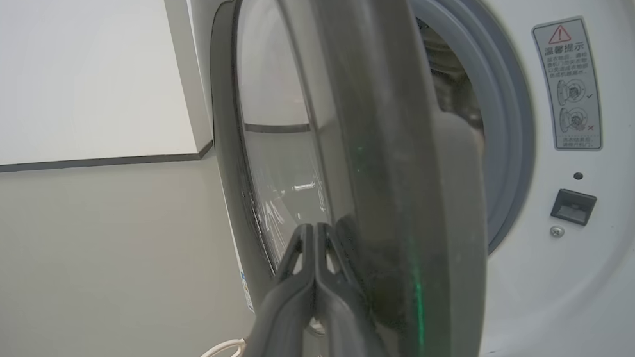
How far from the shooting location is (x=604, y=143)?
18.6 cm

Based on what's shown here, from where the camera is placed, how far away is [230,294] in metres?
0.769

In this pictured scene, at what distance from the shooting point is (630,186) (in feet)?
0.583

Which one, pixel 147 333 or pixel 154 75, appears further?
pixel 154 75

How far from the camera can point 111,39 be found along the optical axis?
1.375 m

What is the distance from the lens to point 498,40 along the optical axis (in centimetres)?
20.8

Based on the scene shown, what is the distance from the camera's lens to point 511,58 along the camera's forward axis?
0.207 meters

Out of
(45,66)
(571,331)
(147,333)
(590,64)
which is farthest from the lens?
(45,66)

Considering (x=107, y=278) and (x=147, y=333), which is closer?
(x=147, y=333)

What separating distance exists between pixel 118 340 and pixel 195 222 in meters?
0.485

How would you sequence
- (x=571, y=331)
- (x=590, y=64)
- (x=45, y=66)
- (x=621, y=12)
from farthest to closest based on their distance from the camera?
(x=45, y=66)
(x=571, y=331)
(x=590, y=64)
(x=621, y=12)

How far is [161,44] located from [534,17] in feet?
5.263

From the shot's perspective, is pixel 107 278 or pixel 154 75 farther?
pixel 154 75

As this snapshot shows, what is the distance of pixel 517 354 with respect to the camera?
0.253 metres

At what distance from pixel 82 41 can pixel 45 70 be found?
19.9 cm

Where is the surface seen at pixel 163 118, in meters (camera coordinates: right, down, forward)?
(-0.777, -0.302, 1.543)

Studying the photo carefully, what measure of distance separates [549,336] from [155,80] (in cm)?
168.7

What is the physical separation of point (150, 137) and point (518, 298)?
1.623m

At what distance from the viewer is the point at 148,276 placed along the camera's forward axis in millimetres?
835

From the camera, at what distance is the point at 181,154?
160.1 cm

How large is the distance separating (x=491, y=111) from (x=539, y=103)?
2.8 centimetres

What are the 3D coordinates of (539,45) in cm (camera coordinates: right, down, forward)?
(13.6, -8.1, 19.3)

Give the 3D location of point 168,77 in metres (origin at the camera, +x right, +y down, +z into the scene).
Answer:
(-0.722, -0.491, 1.490)
